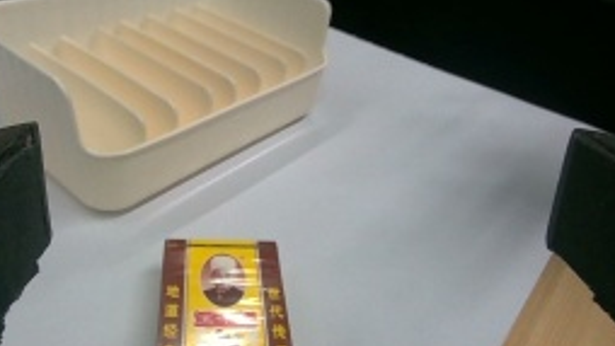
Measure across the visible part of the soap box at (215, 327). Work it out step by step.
Actual size ≈ 5.8 cm
Opposite edges: (158, 327), (289, 327)
Size in the image = 289 - 158 = 131 px
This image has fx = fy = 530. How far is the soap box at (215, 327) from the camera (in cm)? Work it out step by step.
Depth = focal length · actual size / size in the image = 530 · 5.8 / 131 = 23.5 cm
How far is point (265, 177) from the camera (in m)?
0.365
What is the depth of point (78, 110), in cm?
32.9
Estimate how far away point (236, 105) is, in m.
0.342
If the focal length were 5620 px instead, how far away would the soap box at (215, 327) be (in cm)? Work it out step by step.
Depth = focal length · actual size / size in the image = 5620 · 5.8 / 131 = 248.8 cm
